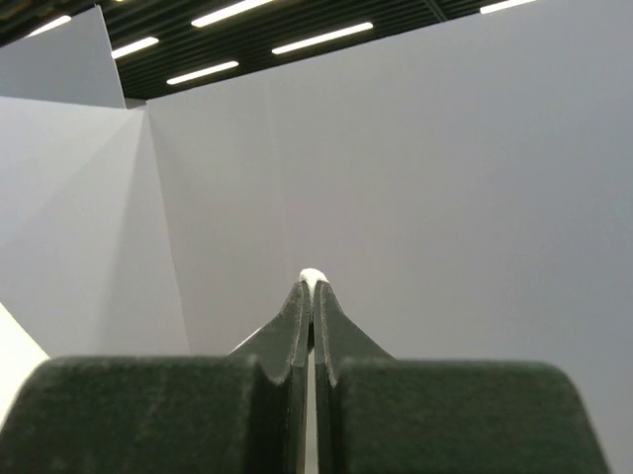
Judging from the image, how far is the spot at pixel column 168, row 221 from the spot at pixel column 587, row 207? In centimeters, please.
96.2 cm.

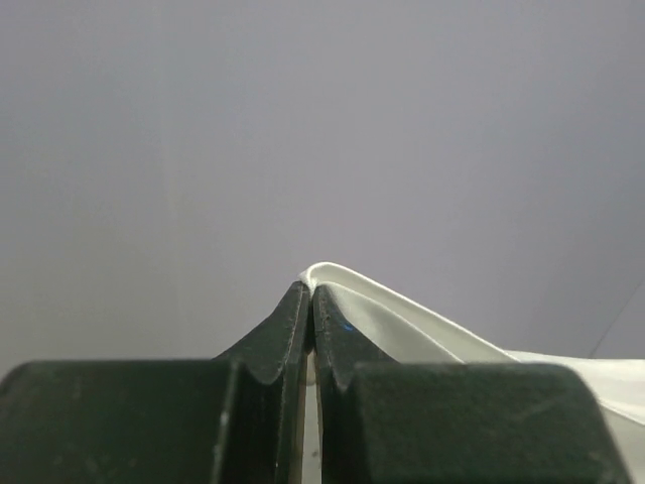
Judging from the image, how far is the spot at pixel column 245, row 232 from the spot at pixel column 171, row 87? In centimeters, please.
19.2 cm.

